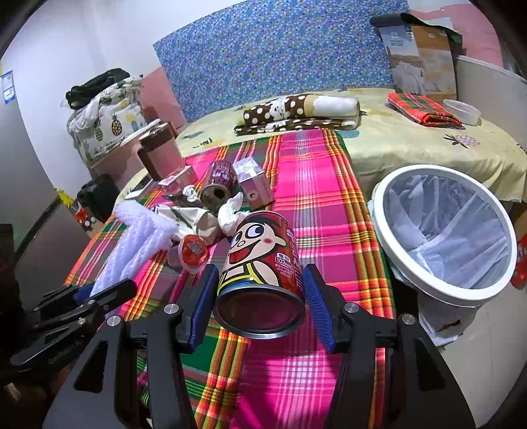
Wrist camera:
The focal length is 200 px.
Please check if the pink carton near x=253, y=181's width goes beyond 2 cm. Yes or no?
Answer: yes
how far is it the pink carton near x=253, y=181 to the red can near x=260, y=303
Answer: The distance is about 18.5 cm.
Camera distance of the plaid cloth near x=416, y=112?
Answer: I'd estimate 51.9 cm.
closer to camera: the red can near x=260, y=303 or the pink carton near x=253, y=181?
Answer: The red can, I think.
